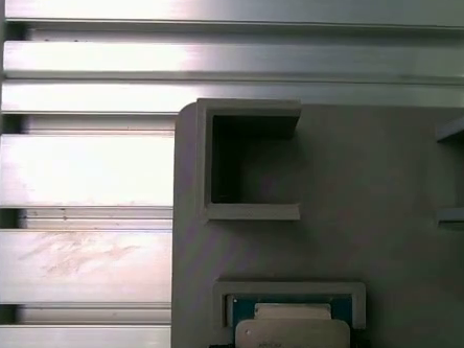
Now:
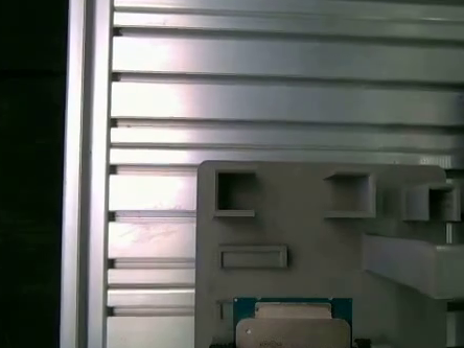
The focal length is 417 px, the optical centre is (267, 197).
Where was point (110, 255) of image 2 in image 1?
[0, 296]
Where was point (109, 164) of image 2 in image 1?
[1, 114]
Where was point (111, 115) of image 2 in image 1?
[6, 15]
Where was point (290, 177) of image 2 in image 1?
[367, 137]
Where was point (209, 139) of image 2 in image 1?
[204, 64]
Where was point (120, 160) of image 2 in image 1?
[24, 106]
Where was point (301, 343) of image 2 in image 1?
moved
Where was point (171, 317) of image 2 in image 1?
out of view
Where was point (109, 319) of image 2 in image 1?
out of view
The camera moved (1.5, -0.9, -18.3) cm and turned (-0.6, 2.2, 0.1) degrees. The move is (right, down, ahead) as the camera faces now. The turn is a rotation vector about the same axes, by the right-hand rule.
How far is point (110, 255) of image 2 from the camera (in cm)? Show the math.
Same point in image 1: (0, 296)
Lens distortion: small
Without the rotation = (0, 296) rotated by (0.6, -2.2, -0.1) degrees = (-22, 294)
Shift in x = -22 - 110 = -132 px
Pixels from centre = -22 - 267 = -289 px
Depth = (focal length × move right - pixels from centre × move ahead) / shift = (417 × 1.5 - (-289) × (-18.3)) / (-132) = (625.5 - 5288.7) / (-132) = -4663.2 / (-132) = 35.3 cm
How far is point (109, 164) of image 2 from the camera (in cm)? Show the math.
Same point in image 1: (1, 114)
Lens distortion: small
Without the rotation = (1, 114) rotated by (0.6, -2.2, -0.1) degrees = (-23, 108)
Shift in x = -23 - 109 = -132 px
Pixels from centre = -23 - 267 = -290 px
Depth = (focal length × move right - pixels from centre × move ahead) / shift = (417 × 1.5 - (-290) × (-18.3)) / (-132) = (625.5 - 5307) / (-132) = -4681.5 / (-132) = 35.5 cm
